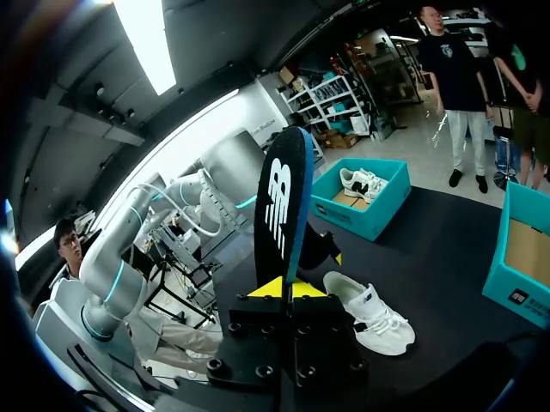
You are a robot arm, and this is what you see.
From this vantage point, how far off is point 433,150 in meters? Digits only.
1.82

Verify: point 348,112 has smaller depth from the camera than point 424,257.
No

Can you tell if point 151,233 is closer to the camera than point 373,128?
Yes

